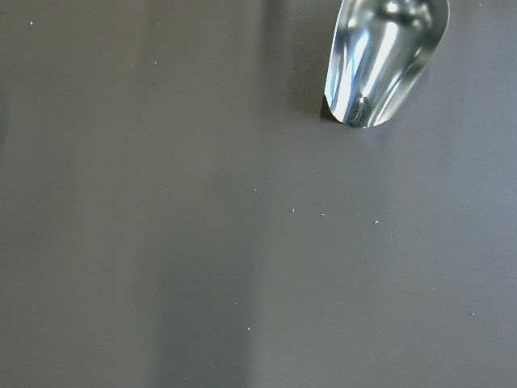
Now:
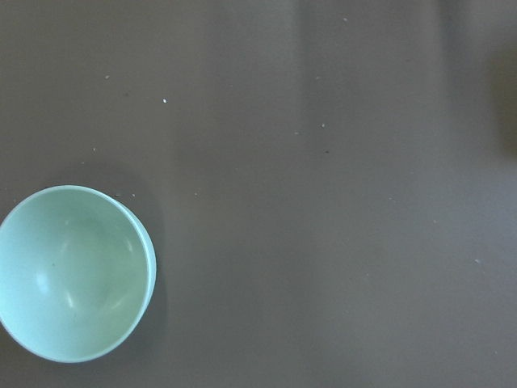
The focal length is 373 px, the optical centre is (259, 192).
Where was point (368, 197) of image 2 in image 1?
[179, 126]
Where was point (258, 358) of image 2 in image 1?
[63, 246]
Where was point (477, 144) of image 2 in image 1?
[272, 95]
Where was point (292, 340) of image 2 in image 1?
[94, 235]
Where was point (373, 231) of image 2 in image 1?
[177, 154]
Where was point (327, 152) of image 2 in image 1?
[153, 84]
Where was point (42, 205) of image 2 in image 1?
out of view
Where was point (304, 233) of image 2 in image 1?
[122, 147]
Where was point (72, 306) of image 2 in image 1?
out of view
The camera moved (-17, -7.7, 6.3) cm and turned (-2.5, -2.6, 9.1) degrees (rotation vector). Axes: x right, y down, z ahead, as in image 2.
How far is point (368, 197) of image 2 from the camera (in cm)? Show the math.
Match in image 1: (179, 126)
Lens distortion: small
Without the rotation = (179, 126) rotated by (2.5, 2.6, -9.1) degrees = (185, 122)
Parallax in x = 185 - 368 = -183 px
Pixels from centre = 185 - 259 = -74 px
Depth = (focal length × move right - pixels from centre × move ahead) / parallax = (373 × (-17) - (-74) × 6.3) / (-183) = (-6341 - (-466.2)) / (-183) = -5874.8 / (-183) = 32.1 cm
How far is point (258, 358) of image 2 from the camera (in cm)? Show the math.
Match in image 1: (63, 246)
Lens distortion: small
Without the rotation = (63, 246) rotated by (2.5, 2.6, -9.1) degrees = (95, 257)
Parallax in x = 95 - 258 = -163 px
Pixels from centre = 95 - 259 = -164 px
Depth = (focal length × move right - pixels from centre × move ahead) / parallax = (373 × (-17) - (-164) × 6.3) / (-163) = (-6341 - (-1033.2)) / (-163) = -5307.8 / (-163) = 32.6 cm
